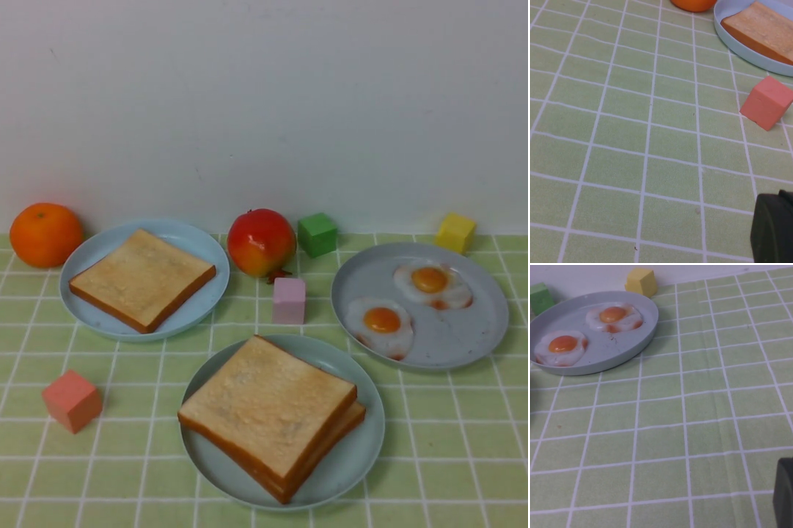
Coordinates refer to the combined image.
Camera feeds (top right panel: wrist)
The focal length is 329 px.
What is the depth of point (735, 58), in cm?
41.8
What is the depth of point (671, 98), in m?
0.336
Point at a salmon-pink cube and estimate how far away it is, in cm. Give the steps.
Location: (767, 102)
Opposite edges: (754, 121), (781, 83)
Size in the image = sqrt((781 - 754)^2 + (121 - 83)^2) = 47 px
True size ≈ 4.6 cm
Depth = focal length * true size / size in the image = 329 * 4.6 / 47 = 32.2 cm
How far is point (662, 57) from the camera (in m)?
0.383
